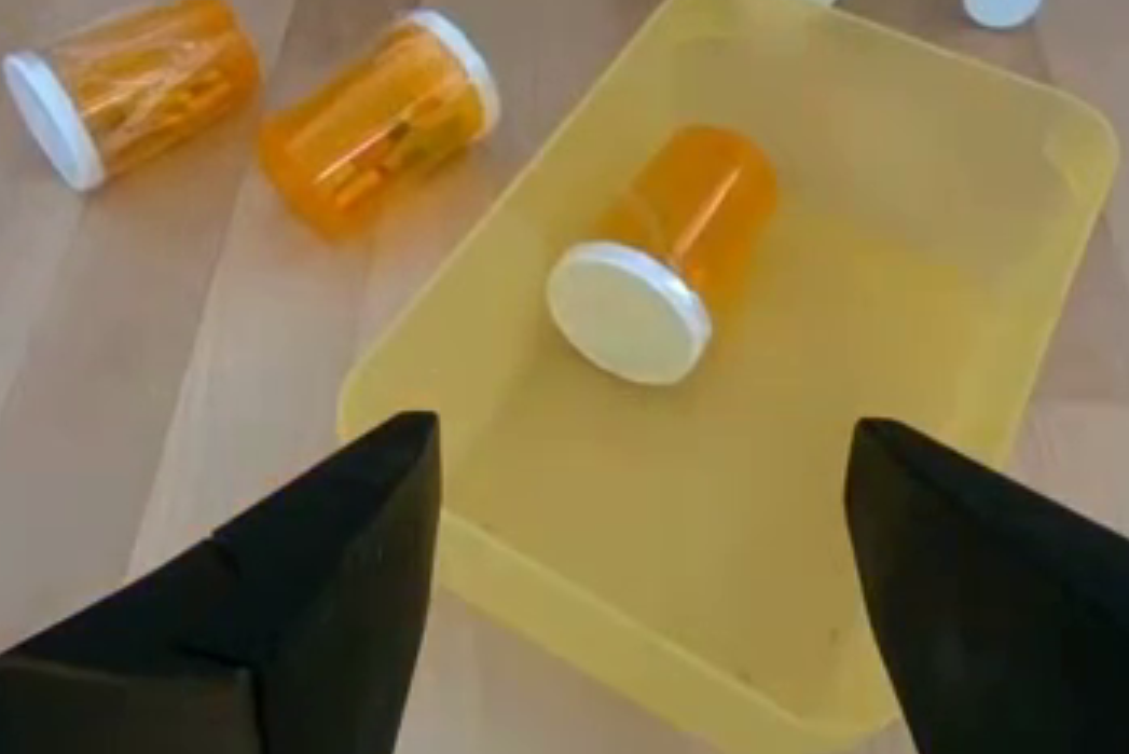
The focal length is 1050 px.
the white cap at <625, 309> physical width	46 mm
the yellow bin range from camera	271 mm
